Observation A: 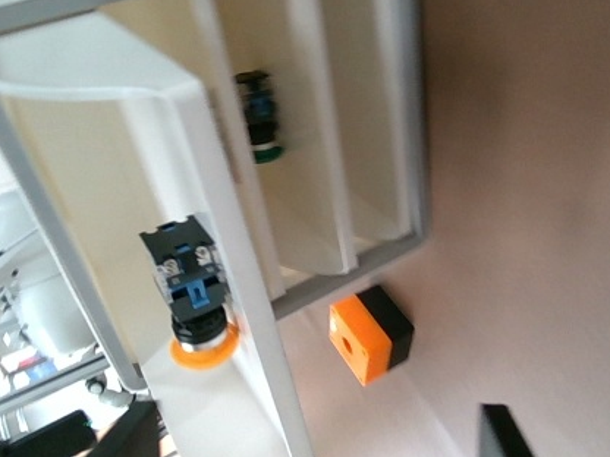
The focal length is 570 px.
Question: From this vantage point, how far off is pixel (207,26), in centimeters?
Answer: About 35.9 cm from the camera.

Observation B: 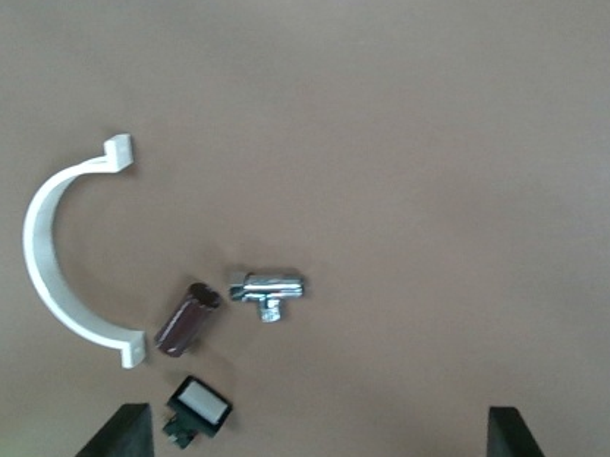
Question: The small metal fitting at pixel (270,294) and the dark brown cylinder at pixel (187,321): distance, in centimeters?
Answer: About 7.6 cm.

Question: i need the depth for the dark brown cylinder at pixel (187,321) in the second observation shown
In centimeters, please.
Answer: Somewhere near 48.0 cm.

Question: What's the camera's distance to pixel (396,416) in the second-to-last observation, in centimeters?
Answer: About 77.8 cm.

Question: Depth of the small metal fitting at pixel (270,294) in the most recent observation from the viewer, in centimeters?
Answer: The small metal fitting at pixel (270,294) in the most recent observation sits about 46.2 cm away.

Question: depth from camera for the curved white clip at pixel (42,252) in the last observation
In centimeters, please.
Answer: The camera is 50.9 cm from the curved white clip at pixel (42,252) in the last observation.

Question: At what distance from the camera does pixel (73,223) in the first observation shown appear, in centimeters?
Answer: Looks like 38.0 cm.

